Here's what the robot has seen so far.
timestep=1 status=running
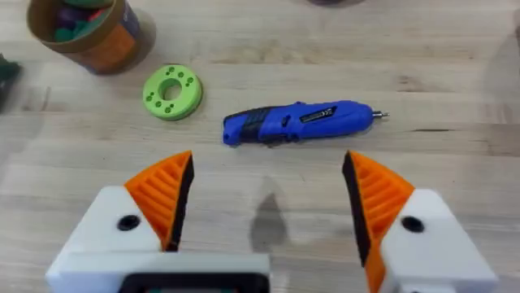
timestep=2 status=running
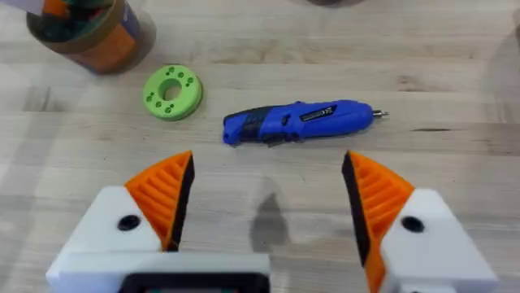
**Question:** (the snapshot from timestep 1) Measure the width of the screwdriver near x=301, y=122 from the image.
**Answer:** Roughly 0.052 m

